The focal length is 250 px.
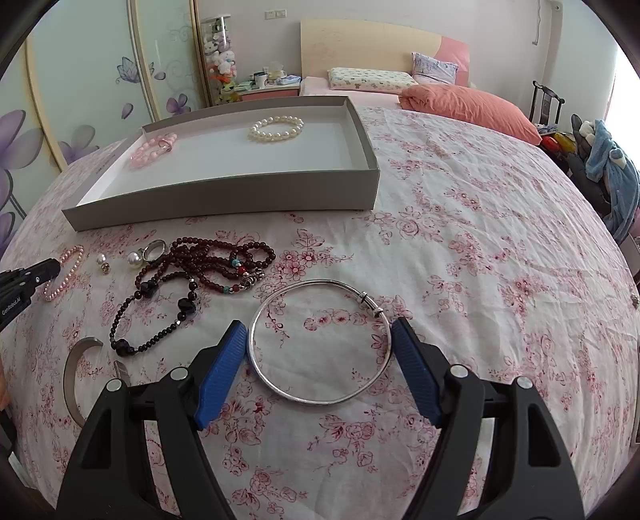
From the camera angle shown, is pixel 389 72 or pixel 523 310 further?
pixel 389 72

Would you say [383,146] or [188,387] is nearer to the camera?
[188,387]

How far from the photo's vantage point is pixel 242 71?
1602 millimetres

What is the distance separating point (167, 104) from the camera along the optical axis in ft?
3.948

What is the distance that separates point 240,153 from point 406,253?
0.199 metres

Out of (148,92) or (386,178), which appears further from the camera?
(148,92)

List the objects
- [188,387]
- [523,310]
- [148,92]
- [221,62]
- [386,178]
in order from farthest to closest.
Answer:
[221,62] → [148,92] → [386,178] → [523,310] → [188,387]

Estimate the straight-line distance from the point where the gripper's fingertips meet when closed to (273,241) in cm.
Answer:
6.6

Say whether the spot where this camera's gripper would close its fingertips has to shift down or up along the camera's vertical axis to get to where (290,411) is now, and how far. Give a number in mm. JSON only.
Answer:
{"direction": "down", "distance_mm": 33}

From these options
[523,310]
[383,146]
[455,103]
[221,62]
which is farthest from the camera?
[221,62]

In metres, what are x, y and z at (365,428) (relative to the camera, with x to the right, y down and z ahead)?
(0.021, 0.076, 0.091)

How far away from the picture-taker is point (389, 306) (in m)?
0.130

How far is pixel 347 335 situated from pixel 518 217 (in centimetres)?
20.4

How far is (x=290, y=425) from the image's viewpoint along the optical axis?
0.093m

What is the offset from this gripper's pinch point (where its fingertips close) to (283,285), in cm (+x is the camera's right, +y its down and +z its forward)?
(-2.2, -2.2, 1.1)

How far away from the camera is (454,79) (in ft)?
4.796

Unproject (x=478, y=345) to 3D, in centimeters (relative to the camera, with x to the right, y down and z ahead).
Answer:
(8.9, 4.8, 11.2)

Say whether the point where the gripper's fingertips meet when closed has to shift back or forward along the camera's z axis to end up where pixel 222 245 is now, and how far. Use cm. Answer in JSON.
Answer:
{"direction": "forward", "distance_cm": 2.7}

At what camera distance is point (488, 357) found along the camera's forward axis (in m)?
0.106

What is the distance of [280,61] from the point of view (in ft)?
5.133

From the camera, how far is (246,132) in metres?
0.275

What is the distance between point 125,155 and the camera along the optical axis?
25.3 centimetres

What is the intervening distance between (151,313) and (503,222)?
283 millimetres

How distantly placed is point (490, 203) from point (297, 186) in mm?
180

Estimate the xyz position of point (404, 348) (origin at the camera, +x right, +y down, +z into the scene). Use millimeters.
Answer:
(36, 37, 94)

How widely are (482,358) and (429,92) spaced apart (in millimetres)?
1177

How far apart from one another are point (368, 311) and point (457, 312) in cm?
5.4
